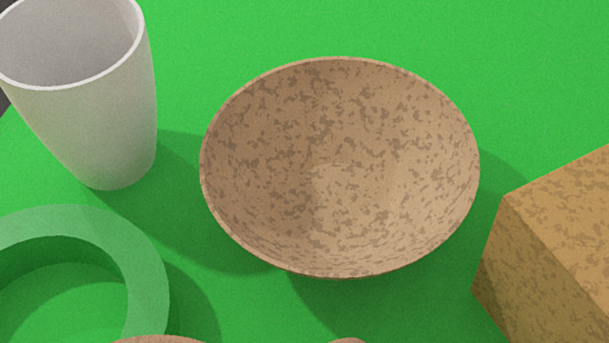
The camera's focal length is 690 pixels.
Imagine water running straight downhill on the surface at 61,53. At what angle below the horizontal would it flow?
83 deg
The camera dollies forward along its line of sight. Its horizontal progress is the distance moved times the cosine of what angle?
53 deg
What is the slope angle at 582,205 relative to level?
0 deg
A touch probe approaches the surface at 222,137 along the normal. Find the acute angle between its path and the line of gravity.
60 deg
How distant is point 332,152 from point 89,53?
130 mm
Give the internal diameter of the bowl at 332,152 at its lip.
119 mm
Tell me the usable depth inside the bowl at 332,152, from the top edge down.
40 mm
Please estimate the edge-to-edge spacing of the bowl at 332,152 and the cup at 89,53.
29 mm
